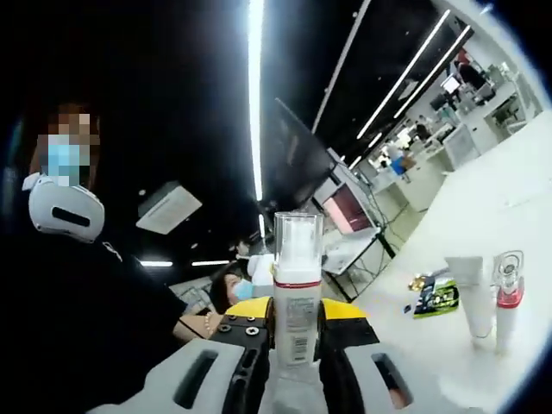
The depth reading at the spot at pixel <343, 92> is 2.98m.
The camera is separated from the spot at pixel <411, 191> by 2.45m.
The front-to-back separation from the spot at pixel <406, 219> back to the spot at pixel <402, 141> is 1.55m.
